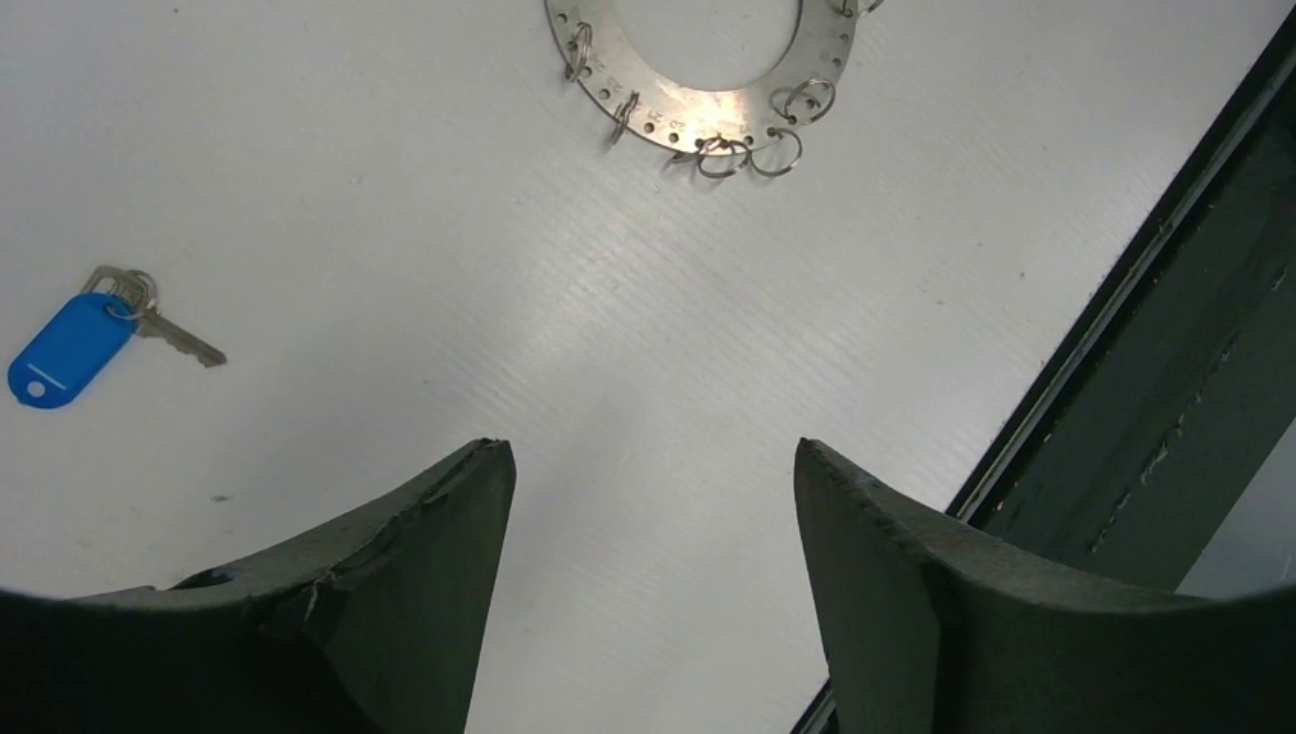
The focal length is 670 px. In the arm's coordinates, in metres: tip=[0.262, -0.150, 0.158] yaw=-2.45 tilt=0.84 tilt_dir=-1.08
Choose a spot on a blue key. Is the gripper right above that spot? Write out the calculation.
Blue key: at (83, 337)
Going straight down, the gripper lands at: (583, 397)
Error right in the picture ≈ -0.183 m
Error up in the picture ≈ 0.027 m
Picture right, in the arm's axes = (cos(yaw), sin(yaw)) = (cos(-2.45), sin(-2.45)) = (-0.770, -0.638)
Picture up, in the arm's axes = (-sin(yaw), cos(yaw)) = (0.638, -0.770)
Move = error right × picture right + error up × picture up = -0.183 × (-0.770, -0.638) + 0.027 × (0.638, -0.770) = (0.158, 0.096) m
New position = tip + move = (0.262, -0.150) + (0.158, 0.096) = (0.420, -0.054) m
Length of the move = √(0.158² + 0.096²) = 0.185 m
Lined up (within 0.02 m)? 0.185 ≥ 0.02, so no
